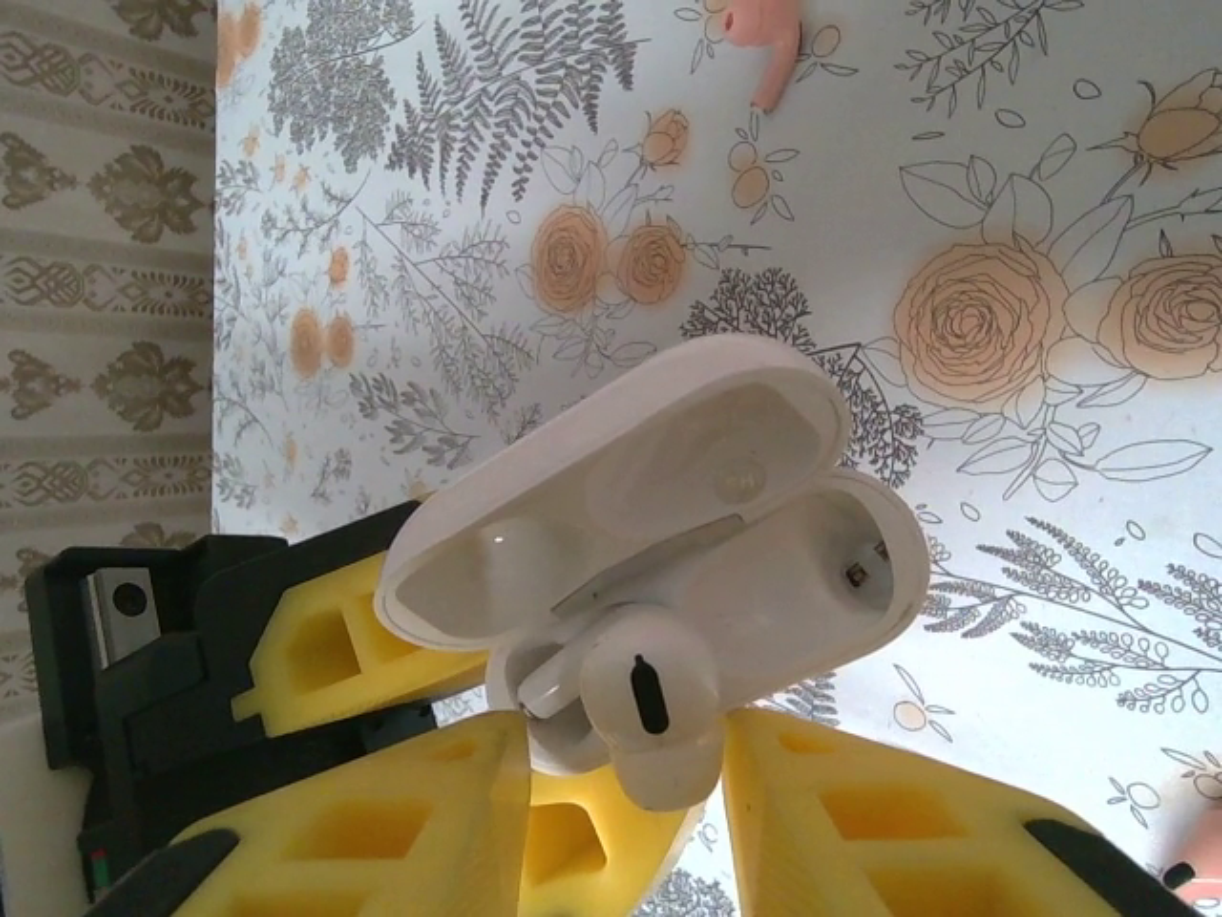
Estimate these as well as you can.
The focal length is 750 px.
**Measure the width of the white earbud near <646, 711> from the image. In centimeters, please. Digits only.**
1.6

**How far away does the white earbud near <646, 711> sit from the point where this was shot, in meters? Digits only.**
0.088

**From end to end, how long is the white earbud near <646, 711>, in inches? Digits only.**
1.0

